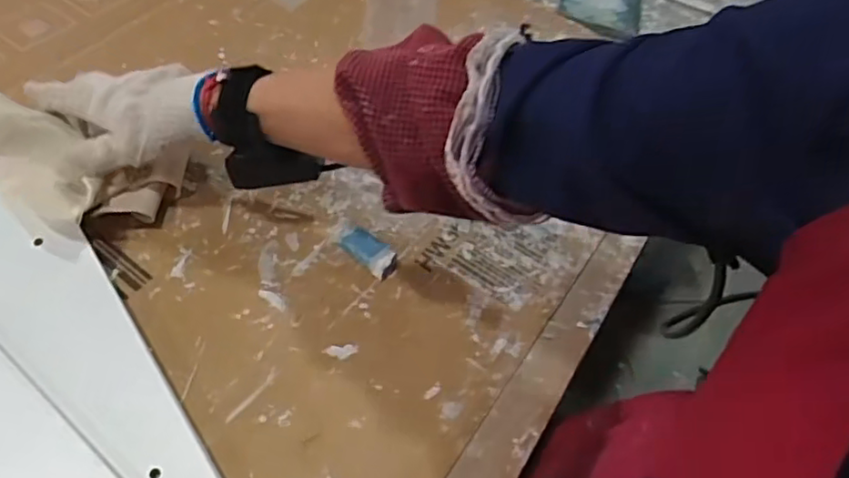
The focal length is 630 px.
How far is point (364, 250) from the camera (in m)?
0.48
